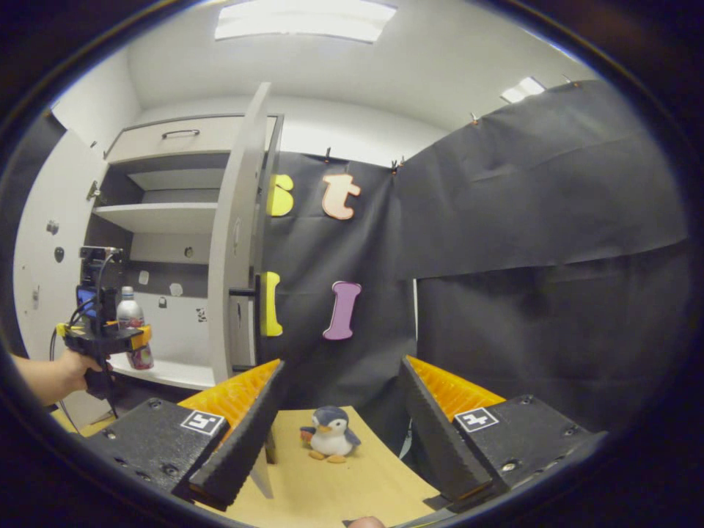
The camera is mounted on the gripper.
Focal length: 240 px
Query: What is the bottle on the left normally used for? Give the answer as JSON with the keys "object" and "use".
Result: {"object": "bottle", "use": "holding a drink"}
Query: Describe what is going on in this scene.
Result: A gripper with two orange and black jaws is held over a light wooden table with a plush toy on it. On the left, a hand holds another gripping device near a bottle, beside an open cabinet. Colourful letters hang on black sheeting behind the table.
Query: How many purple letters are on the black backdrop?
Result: Just one.
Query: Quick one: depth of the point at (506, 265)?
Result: 63.0 centimeters
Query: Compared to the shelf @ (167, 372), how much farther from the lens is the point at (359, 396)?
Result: 56.2 centimeters
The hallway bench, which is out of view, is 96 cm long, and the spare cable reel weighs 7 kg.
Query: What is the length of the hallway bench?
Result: 96 cm
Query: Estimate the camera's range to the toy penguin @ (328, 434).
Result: 46.3 centimeters
